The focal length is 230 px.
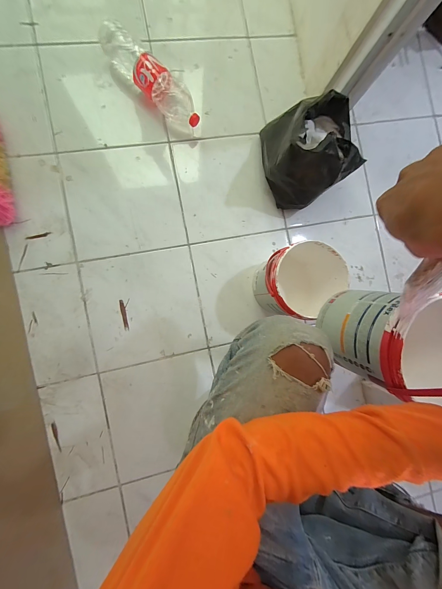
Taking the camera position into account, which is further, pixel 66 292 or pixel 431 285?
pixel 66 292

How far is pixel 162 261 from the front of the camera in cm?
65.2

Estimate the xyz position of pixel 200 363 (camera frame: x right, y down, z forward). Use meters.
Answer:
(-0.056, 0.194, 0.657)

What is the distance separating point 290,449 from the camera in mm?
225

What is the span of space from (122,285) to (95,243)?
0.454 feet

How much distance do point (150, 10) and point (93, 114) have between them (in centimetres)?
36.0

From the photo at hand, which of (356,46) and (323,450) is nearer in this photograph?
(323,450)

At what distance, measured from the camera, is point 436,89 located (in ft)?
2.616

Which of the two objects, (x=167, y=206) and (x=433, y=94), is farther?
(x=433, y=94)

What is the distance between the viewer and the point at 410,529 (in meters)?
0.387

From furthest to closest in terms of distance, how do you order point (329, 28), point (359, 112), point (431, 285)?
1. point (359, 112)
2. point (329, 28)
3. point (431, 285)

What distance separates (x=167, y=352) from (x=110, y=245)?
335 mm

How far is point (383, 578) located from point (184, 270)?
68.0 centimetres

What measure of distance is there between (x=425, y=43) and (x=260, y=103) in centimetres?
60.3

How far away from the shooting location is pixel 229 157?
27.63 inches

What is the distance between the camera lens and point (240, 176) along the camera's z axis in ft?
2.258

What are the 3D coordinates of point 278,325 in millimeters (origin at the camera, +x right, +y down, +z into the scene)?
(80, 43, 326)

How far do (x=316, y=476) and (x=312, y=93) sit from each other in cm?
94.5

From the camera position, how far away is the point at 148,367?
627mm

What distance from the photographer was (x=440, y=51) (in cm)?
77.3

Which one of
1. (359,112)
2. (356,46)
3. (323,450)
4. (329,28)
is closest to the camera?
(323,450)

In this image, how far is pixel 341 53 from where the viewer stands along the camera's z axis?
575 millimetres

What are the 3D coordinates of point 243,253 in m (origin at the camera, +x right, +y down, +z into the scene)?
(0.064, -0.120, 0.680)
